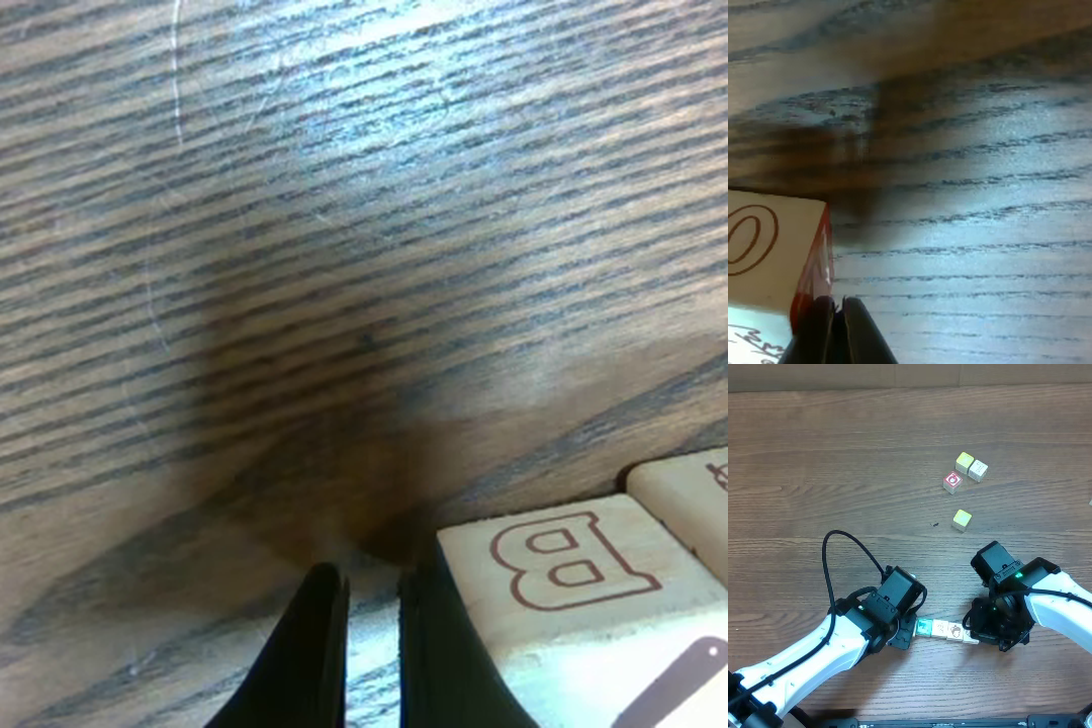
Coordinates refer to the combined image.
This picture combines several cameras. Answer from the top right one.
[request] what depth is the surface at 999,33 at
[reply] I'd estimate 6.9 cm.
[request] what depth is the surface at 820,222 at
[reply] I'd estimate 9.1 cm.
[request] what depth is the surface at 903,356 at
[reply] I'd estimate 13.2 cm.
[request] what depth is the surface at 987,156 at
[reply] I'd estimate 8.4 cm.
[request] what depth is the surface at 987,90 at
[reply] I'd estimate 7.5 cm.
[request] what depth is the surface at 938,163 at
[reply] I'd estimate 8.6 cm.
